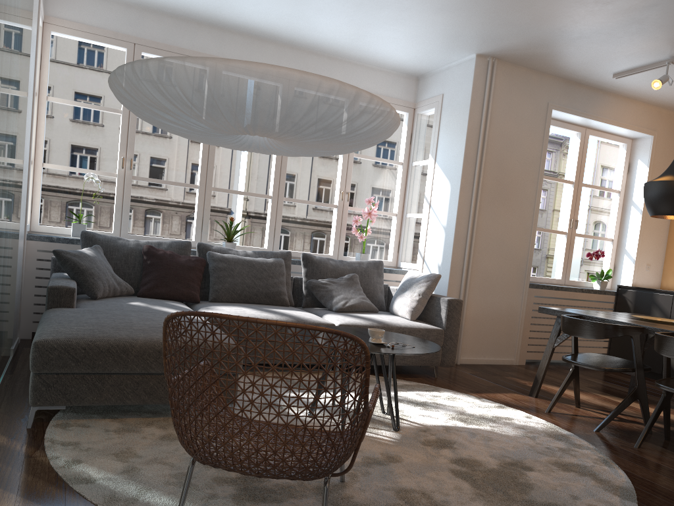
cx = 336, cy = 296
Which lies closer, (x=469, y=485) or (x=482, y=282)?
(x=469, y=485)

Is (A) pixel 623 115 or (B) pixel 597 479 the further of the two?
(A) pixel 623 115

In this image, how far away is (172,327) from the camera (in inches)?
71.3

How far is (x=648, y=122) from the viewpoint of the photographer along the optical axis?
613 centimetres

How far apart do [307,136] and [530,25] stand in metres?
2.66

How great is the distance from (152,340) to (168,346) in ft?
3.36

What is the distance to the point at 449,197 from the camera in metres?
5.39

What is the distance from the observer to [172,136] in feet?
186

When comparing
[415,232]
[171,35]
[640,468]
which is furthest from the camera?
[415,232]

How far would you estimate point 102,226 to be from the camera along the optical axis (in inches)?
2233

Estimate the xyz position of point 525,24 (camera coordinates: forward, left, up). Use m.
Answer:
(4.43, -1.43, 2.07)

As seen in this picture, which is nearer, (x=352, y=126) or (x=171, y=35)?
(x=352, y=126)

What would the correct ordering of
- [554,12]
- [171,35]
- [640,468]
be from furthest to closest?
[171,35], [554,12], [640,468]

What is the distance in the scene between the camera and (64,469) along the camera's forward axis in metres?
2.20

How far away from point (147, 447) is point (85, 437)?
291 mm

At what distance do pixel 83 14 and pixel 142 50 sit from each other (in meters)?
0.50

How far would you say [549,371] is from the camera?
5.56 metres

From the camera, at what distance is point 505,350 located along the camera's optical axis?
18.7 ft

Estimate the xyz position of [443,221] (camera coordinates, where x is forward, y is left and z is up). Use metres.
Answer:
(5.46, -1.00, 0.70)

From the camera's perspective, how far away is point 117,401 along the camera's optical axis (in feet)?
9.04

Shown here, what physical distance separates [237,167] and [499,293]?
54.2 meters

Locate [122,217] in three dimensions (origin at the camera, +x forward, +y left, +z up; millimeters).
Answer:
(5005, 1848, 685)

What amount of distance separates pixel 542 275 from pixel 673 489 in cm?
5813
